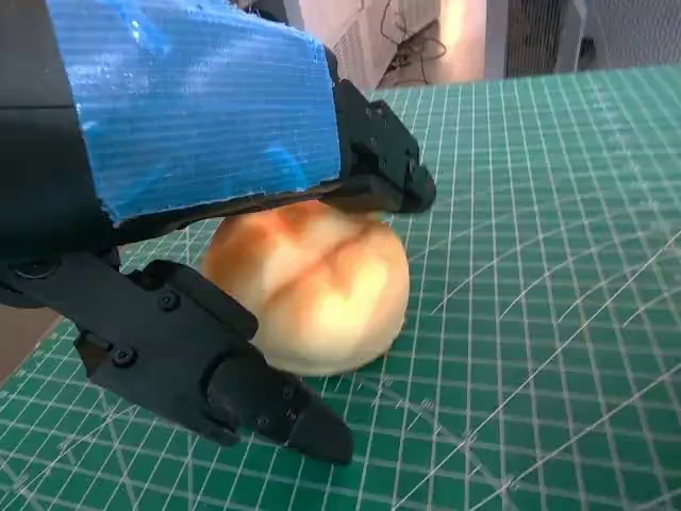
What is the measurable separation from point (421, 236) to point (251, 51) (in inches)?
5.38

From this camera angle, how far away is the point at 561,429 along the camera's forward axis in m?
0.120

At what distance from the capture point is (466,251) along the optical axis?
18.1 cm

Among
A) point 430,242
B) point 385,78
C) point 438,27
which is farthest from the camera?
point 438,27

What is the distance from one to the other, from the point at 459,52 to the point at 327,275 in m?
2.548

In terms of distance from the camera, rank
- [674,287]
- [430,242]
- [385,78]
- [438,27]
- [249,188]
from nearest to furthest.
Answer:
[249,188] → [674,287] → [430,242] → [385,78] → [438,27]

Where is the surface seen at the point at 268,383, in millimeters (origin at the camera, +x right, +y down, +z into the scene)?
(-15, 27, 89)

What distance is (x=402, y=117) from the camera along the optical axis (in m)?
0.290

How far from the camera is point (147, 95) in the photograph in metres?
0.058

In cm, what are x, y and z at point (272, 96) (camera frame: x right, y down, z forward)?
(-1.2, -2.9, 7.3)

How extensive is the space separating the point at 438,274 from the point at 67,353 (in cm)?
16.0

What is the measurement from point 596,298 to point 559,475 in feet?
0.225

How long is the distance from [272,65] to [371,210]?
7.5 centimetres

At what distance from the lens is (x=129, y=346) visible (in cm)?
7.4

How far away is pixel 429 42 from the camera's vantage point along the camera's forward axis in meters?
2.520

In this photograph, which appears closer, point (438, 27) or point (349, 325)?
point (349, 325)

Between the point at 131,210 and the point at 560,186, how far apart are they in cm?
20.1

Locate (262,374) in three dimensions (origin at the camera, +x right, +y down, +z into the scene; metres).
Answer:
(-0.016, 0.024, 0.088)

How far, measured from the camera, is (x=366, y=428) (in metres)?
0.130

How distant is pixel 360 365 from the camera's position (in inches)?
5.59

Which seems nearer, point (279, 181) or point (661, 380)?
point (279, 181)

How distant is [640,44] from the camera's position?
0.743 m

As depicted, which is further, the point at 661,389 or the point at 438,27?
the point at 438,27
